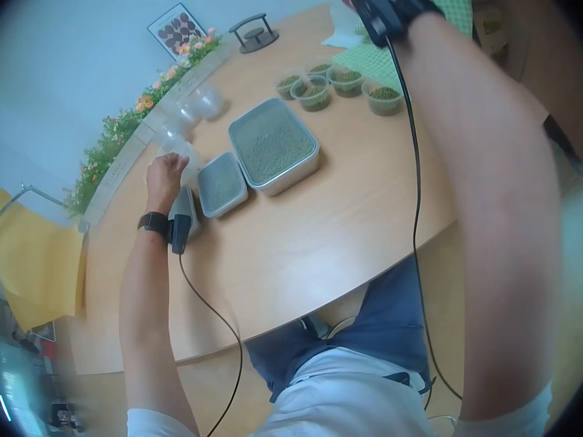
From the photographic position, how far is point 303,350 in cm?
49.8

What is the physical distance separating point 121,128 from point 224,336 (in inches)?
31.13

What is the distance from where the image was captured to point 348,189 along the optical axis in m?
0.400

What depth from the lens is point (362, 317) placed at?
0.540m

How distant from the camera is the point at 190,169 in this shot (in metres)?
0.464

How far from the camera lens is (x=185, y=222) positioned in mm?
364

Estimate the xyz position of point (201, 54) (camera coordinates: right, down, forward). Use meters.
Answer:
(-0.353, -0.656, 0.662)

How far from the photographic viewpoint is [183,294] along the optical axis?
40.7 cm

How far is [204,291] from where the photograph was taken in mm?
408

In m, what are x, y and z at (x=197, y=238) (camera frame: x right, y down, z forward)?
(-0.205, 0.045, 0.462)

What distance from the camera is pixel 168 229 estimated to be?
34.7 cm

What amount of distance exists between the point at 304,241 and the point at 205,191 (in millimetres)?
246

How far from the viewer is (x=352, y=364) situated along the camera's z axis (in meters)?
0.367

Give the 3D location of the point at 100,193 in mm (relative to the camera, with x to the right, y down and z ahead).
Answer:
(-768, -94, 658)

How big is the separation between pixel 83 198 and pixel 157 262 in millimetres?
675

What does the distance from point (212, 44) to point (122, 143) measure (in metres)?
0.554
